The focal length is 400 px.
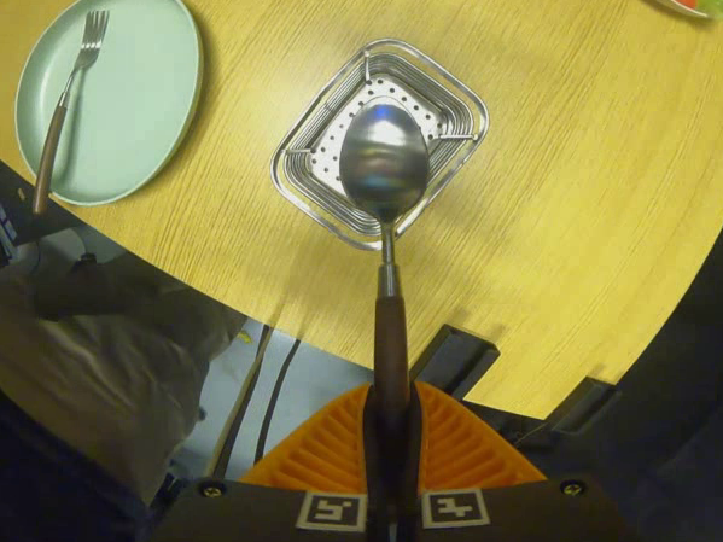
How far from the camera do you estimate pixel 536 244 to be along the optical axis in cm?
28.7

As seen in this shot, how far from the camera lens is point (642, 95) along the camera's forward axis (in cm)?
23.8

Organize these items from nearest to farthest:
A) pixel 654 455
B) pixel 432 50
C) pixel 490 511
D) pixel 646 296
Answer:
pixel 490 511, pixel 432 50, pixel 646 296, pixel 654 455

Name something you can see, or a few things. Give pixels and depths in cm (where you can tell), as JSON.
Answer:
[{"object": "wire cutlery holder", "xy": [447, 91]}, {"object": "pale green plate", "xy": [145, 85], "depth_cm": 24.9}, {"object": "fork", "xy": [66, 103]}, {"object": "spoon", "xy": [383, 163]}, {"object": "yellow wooden table", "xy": [579, 181], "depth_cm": 26.7}]

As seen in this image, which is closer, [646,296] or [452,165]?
[452,165]

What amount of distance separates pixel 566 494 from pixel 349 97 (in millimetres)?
280

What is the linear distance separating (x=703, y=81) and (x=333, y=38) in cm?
34.5

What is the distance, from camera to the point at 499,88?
0.811 feet

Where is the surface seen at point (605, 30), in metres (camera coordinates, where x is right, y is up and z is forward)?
(0.199, 0.224, 0.221)

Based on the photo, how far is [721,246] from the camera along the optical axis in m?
0.306

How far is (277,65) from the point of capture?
0.249 metres

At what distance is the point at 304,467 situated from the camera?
0.092 meters

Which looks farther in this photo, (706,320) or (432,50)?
(706,320)

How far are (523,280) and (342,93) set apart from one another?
21.5 cm

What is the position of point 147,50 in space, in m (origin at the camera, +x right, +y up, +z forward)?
(-0.180, 0.196, 0.238)

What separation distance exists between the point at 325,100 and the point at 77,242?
1305 mm

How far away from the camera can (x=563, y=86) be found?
9.54 inches

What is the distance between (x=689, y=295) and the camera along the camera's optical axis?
329 mm
